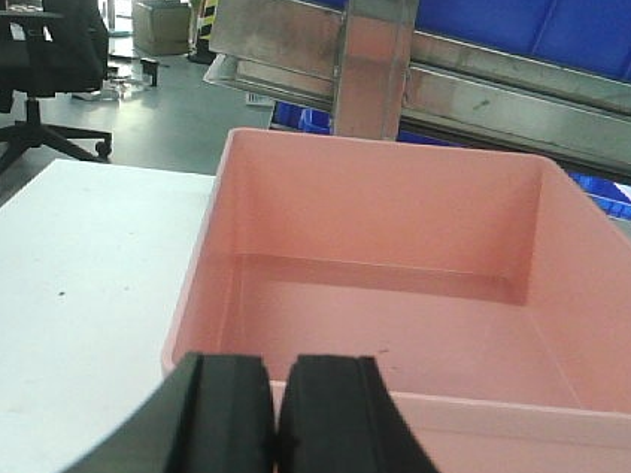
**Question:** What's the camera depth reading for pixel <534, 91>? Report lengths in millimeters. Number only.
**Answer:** 748

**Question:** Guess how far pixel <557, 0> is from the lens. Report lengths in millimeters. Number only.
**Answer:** 716

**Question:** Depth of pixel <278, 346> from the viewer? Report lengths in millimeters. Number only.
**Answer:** 465

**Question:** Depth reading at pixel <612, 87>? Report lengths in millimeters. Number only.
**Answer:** 740

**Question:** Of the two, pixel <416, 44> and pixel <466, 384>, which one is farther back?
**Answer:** pixel <416, 44>

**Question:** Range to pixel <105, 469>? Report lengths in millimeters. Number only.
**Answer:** 80

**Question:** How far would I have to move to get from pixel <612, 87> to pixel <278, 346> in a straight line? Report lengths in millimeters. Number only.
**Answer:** 464

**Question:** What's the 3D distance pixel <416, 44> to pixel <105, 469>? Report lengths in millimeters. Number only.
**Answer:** 671

